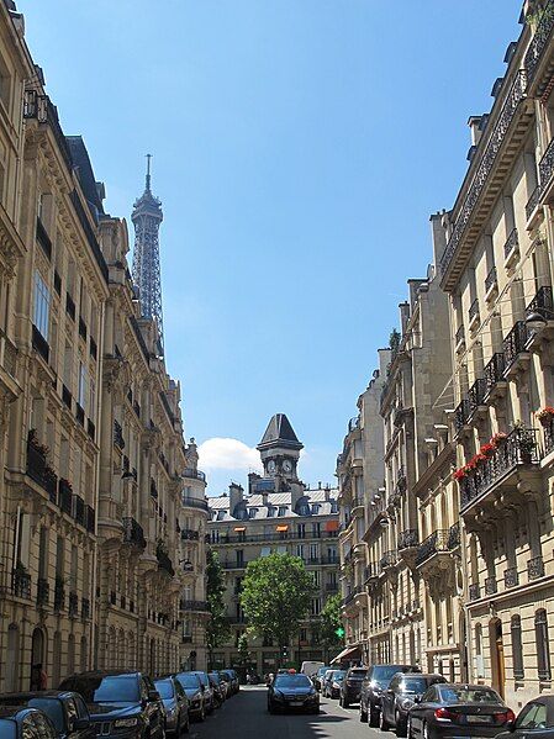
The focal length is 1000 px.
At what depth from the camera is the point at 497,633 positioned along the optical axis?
30525 mm

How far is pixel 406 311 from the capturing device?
57253 mm

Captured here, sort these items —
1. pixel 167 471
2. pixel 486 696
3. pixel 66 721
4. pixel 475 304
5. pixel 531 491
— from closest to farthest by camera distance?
pixel 66 721 → pixel 486 696 → pixel 531 491 → pixel 475 304 → pixel 167 471

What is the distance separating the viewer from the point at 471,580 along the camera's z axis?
33946mm

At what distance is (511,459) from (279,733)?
944 centimetres

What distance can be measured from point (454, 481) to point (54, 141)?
780 inches

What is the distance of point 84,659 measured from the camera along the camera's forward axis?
34.7m

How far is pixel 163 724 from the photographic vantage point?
2213 centimetres

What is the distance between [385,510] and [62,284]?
32741 millimetres

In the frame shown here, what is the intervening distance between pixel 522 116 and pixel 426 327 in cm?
2311

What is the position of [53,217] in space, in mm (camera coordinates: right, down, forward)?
(-6811, -4629, 30493)

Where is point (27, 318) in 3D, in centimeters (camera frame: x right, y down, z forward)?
(-650, -132, 2607)

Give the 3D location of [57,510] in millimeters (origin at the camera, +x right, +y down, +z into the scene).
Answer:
(-6472, 4145, 29467)

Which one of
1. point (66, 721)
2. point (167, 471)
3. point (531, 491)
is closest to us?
point (66, 721)

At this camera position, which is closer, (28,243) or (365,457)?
(28,243)

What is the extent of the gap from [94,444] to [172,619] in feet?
106

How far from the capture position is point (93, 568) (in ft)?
119

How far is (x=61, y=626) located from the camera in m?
30.5

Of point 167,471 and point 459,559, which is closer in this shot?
point 459,559

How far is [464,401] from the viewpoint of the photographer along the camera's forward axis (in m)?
34.2

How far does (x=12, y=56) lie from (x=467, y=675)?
2530 centimetres

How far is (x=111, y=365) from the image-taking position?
131 ft

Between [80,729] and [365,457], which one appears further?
[365,457]
